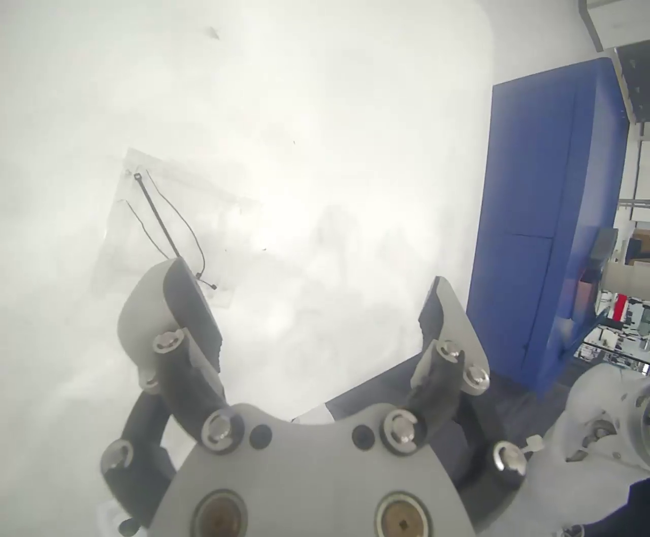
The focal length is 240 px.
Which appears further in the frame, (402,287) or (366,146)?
(402,287)

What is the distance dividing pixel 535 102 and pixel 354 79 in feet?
1.314

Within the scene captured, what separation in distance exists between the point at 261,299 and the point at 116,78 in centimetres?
21.6

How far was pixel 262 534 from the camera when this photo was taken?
0.044 metres

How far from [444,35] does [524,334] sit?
0.553 m

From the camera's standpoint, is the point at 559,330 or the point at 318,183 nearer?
the point at 318,183

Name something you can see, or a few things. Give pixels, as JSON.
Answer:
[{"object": "clear bag", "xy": [171, 227]}]

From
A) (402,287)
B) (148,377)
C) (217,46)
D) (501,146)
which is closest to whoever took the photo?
(148,377)

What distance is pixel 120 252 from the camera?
187 millimetres

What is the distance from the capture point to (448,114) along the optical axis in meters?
0.362

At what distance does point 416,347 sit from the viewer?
0.442m

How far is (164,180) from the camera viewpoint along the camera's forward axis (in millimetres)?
193

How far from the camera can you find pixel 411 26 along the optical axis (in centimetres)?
29.1

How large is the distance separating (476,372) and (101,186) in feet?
0.825

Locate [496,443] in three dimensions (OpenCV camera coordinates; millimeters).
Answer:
(52, 50, 65)

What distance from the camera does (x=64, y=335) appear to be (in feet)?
0.577

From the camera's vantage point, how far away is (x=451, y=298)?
4.27 inches

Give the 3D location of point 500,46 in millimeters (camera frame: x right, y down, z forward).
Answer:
(341, -408, 403)
